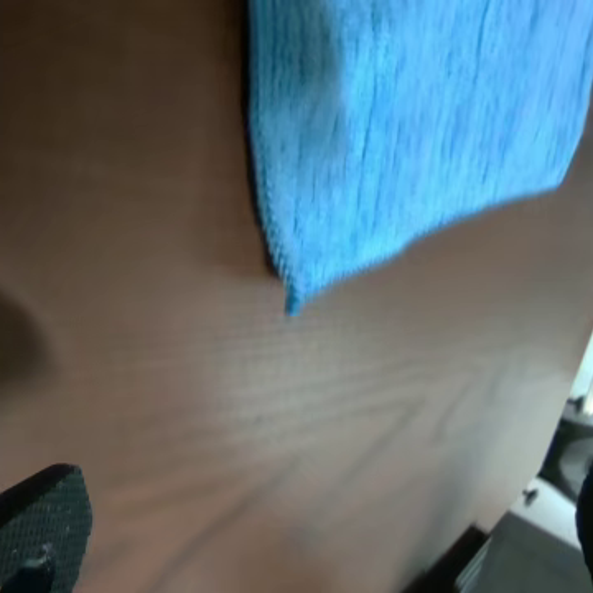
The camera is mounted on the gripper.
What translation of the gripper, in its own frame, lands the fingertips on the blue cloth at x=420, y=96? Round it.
3cm to the right, 5cm up, 13cm forward

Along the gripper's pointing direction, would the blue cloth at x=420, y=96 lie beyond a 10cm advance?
yes

